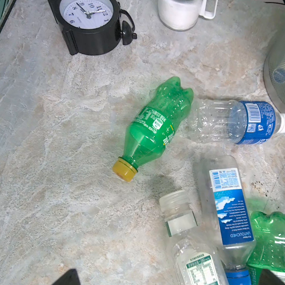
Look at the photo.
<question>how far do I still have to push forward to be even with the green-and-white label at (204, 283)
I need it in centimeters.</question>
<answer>About 7.2 cm</answer>
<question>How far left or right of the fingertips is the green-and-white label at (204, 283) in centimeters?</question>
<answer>4.1 cm right</answer>
